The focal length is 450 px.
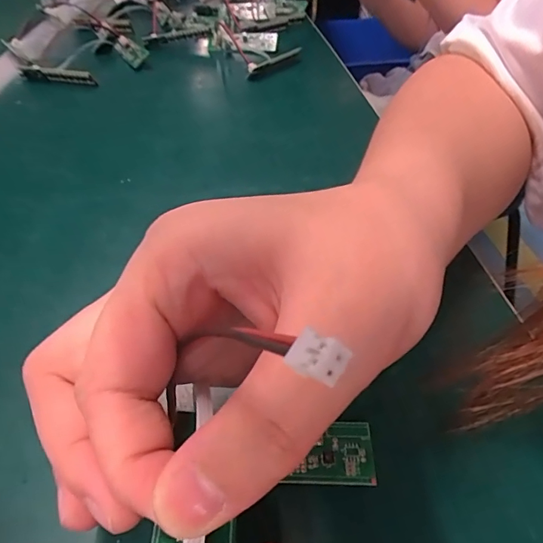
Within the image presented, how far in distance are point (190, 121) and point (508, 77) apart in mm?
240

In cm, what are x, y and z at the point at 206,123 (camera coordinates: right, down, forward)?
(-5.5, -12.5, 37.7)

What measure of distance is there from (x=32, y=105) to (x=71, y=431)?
398mm

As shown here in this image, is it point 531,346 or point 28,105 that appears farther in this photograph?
point 28,105

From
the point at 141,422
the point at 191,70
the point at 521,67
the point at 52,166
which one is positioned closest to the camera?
the point at 141,422

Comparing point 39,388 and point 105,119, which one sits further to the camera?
point 105,119

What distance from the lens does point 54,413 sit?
110mm

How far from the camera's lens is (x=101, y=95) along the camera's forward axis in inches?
17.19

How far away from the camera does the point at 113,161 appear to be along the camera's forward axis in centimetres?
31.9

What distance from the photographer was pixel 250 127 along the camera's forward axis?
1.228 ft

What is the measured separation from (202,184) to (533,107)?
200mm

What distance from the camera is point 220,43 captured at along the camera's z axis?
533 millimetres

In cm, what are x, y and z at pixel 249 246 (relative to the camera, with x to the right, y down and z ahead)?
(-0.5, -0.6, 10.2)

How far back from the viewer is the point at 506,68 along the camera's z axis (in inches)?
9.49

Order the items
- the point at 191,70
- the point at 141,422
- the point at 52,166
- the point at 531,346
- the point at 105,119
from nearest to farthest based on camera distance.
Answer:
the point at 141,422
the point at 531,346
the point at 52,166
the point at 105,119
the point at 191,70

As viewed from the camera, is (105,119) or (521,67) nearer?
(521,67)

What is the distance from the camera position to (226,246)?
10.2 centimetres

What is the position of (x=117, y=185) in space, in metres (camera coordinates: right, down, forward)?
(-0.102, -0.057, 0.298)

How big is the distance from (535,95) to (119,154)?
26.8 cm

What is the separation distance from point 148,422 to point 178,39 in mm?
554

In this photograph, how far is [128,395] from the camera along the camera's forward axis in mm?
100

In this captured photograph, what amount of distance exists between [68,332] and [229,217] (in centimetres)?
5.6

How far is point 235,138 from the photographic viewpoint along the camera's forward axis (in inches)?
14.05
